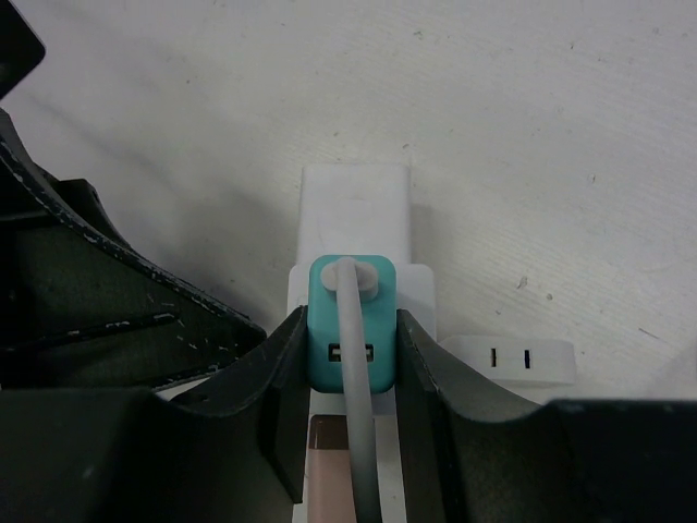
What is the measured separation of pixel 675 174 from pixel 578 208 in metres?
0.05

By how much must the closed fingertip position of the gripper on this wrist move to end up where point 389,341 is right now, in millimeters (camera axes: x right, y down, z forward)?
(11, 4, -22)

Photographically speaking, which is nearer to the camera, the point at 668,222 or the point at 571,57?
the point at 668,222

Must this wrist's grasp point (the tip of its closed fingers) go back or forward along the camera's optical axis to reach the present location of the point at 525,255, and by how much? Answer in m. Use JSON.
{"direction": "forward", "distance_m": 0.076}

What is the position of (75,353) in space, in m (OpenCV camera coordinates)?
(-0.091, 0.028, 0.137)

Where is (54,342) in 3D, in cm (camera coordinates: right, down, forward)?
(-9.6, 2.4, 13.5)

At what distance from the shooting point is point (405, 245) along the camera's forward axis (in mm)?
192

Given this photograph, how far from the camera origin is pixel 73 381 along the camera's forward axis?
5.39 inches

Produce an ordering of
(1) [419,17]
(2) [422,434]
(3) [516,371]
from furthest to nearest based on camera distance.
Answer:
(1) [419,17] → (3) [516,371] → (2) [422,434]

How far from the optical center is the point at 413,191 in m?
0.24

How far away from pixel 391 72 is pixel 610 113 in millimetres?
123

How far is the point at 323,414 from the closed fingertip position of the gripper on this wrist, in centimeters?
4.4

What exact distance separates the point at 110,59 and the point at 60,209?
0.25 m

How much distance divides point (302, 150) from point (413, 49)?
90mm

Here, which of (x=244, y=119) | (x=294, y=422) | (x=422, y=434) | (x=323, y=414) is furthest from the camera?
(x=244, y=119)

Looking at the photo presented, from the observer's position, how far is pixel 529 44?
0.778 feet

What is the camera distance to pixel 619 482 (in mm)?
30

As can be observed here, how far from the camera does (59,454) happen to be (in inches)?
1.25

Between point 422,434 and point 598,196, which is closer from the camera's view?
point 422,434

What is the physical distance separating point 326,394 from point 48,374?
0.09 m

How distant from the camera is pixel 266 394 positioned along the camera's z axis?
0.260 ft

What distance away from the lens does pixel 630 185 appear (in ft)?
0.71

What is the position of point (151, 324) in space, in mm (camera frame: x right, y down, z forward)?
(-70, 19, 145)

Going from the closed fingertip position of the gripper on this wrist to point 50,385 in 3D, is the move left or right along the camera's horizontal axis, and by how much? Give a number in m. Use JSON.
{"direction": "left", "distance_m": 0.096}

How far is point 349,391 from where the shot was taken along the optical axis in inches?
4.43

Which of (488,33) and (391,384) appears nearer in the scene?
(391,384)

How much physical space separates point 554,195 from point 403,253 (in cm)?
9.6
